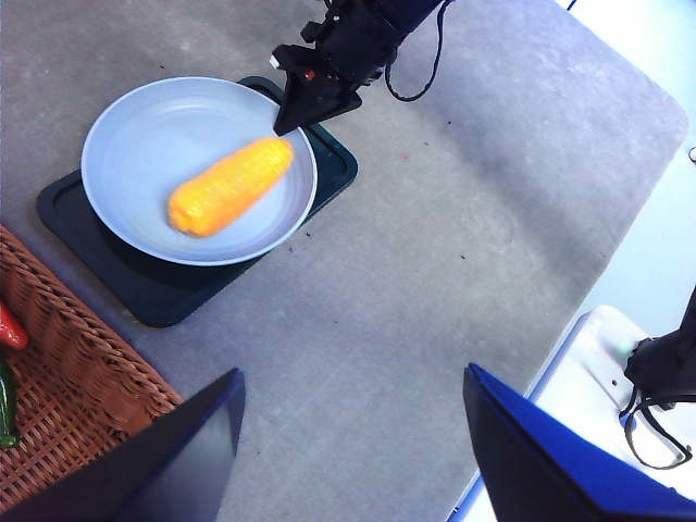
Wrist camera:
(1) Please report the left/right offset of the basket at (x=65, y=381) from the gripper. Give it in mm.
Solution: 213 millimeters left
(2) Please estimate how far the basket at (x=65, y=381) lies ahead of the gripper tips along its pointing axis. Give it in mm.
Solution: 204 millimeters
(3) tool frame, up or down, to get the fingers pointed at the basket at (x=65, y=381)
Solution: down
